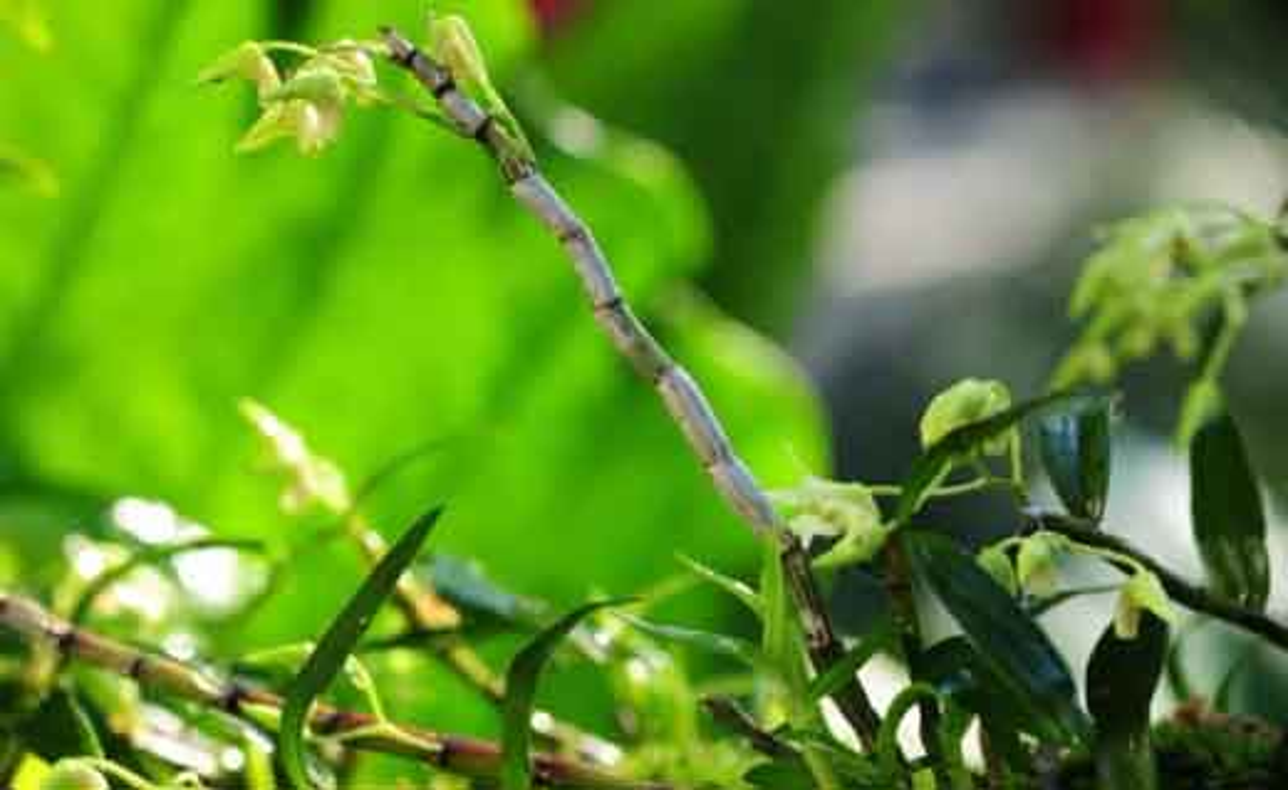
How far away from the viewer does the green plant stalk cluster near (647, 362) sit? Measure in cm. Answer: ~54.5 cm
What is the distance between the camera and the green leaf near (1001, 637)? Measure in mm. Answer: ~525 mm
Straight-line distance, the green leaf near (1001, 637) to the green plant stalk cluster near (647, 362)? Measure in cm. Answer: ~7.1 cm
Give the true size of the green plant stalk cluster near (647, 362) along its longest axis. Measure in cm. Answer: ~13.3 cm
